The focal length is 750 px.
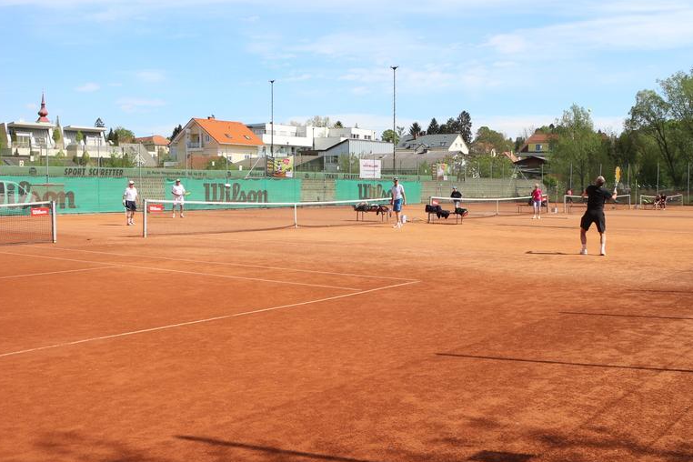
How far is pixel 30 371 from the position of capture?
7.19 meters

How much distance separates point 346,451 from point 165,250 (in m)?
15.1

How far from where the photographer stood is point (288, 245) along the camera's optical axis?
21019 millimetres

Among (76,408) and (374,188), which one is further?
(374,188)

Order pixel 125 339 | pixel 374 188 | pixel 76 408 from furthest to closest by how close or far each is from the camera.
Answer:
pixel 374 188
pixel 125 339
pixel 76 408

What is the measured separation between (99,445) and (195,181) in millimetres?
40217

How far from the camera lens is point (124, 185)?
40.8m

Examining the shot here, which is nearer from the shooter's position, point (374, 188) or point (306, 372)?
point (306, 372)

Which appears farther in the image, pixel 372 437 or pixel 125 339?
pixel 125 339

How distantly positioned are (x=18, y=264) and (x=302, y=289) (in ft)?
25.0

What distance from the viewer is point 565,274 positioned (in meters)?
13.9

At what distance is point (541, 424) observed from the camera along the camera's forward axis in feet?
17.5

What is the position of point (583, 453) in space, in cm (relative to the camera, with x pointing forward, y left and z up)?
(474, -152, -143)

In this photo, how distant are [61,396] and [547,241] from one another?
17.9 meters

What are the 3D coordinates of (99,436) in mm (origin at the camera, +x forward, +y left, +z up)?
(5337, 1725, -1435)

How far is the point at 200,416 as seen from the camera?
5735 mm

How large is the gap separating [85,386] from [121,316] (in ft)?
11.2

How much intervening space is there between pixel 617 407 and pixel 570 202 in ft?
176

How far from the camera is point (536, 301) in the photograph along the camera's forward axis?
35.2 feet

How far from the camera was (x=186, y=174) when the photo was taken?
4733 centimetres

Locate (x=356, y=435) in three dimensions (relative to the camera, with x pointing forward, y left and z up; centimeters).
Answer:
(523, -7, -142)

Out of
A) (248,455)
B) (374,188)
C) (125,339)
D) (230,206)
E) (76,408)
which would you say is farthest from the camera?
(374,188)

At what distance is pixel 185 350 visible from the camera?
7.98 meters
